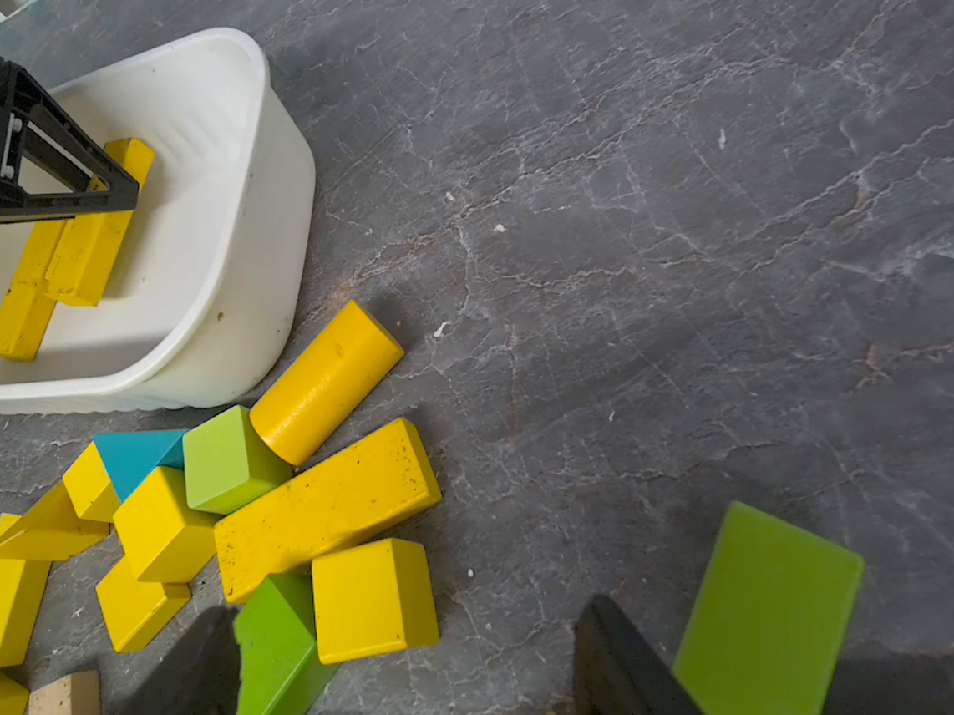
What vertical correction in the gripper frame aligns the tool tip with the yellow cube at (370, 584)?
Shift 5.7 cm down.
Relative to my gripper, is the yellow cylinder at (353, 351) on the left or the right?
From what I can see, left.
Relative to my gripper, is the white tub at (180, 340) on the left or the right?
From what I can see, left.
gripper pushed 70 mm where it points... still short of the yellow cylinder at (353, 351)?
Yes
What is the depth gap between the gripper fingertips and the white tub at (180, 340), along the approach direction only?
12.5 cm in the pointing direction.
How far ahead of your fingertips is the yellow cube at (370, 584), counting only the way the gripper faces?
6.2 cm along the approach axis.
